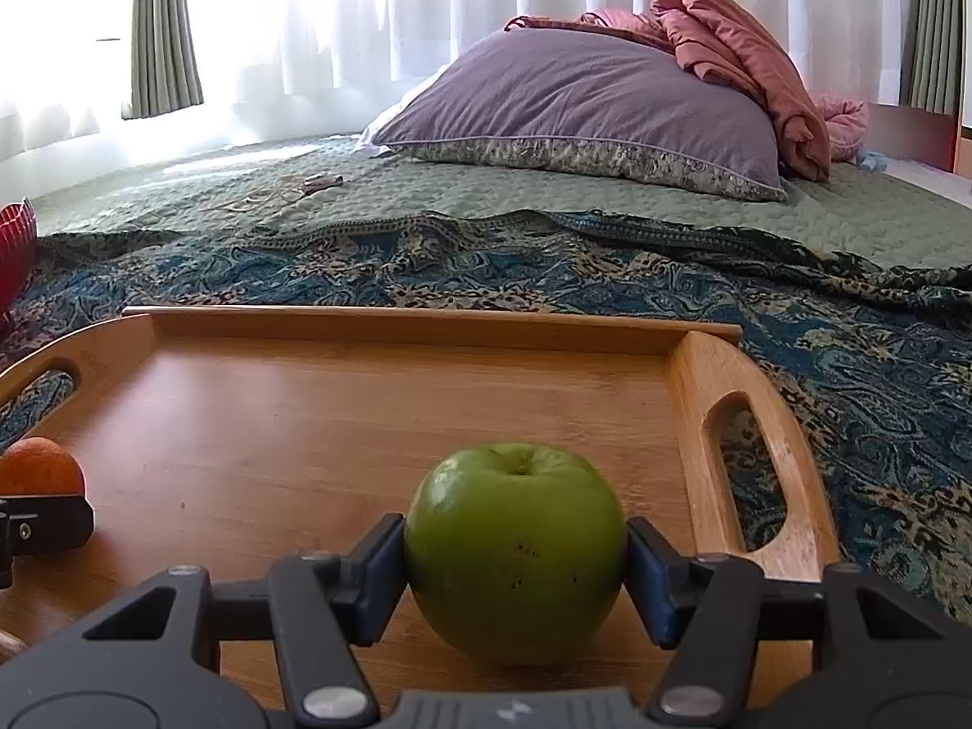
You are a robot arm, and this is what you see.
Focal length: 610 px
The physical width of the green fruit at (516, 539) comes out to 4.4 centimeters.
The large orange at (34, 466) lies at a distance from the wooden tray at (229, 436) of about 9.3 centimeters.
